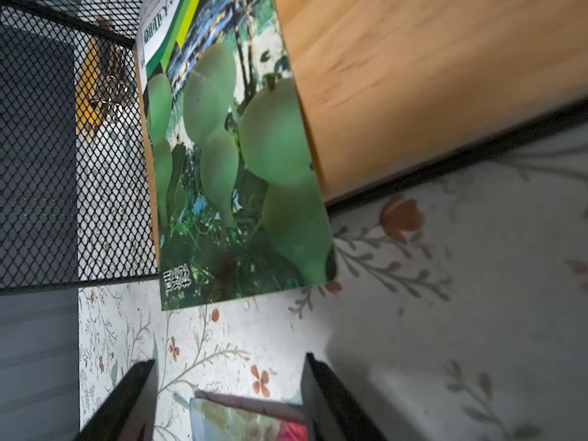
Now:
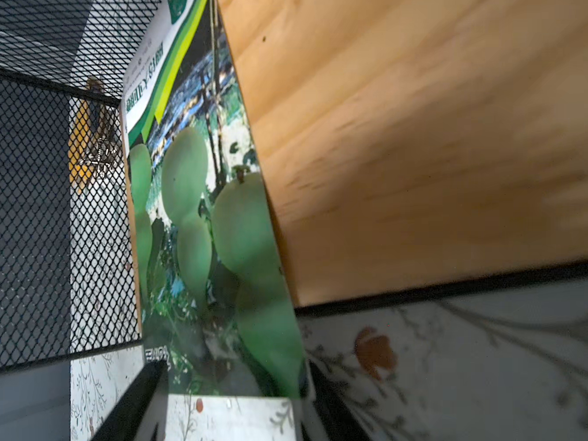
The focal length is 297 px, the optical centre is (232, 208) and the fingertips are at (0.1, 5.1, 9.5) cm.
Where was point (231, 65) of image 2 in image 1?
out of view
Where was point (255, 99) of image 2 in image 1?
out of view
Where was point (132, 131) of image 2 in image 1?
[150, 62]
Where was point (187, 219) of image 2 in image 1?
[212, 136]
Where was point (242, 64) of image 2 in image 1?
out of view
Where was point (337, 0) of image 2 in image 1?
out of view
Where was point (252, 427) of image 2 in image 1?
[269, 320]
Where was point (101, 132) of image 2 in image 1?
[112, 72]
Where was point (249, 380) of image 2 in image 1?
[272, 277]
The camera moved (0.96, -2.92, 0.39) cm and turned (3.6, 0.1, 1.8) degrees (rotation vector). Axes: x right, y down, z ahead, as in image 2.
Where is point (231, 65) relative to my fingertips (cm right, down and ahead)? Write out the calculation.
In image 1: out of view, so can't triangulate
Depth: about 11.0 cm
Right of the camera: about 0.0 cm
Down from the camera: about -4.9 cm
Offset = (right, down, depth) - fingertips = (0.0, -4.9, 11.0) - (0.1, 5.1, 9.5) = (-0.1, -10.0, 1.5) cm
Between the fingers? no
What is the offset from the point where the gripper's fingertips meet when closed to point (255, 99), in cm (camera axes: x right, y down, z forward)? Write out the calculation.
In image 1: out of view, so can't triangulate
Depth: about 9.9 cm
Right of the camera: about 0.8 cm
Down from the camera: about -3.4 cm
Offset = (right, down, depth) - fingertips = (0.8, -3.4, 9.9) - (0.1, 5.1, 9.5) = (0.7, -8.5, 0.4) cm
Between the fingers? no
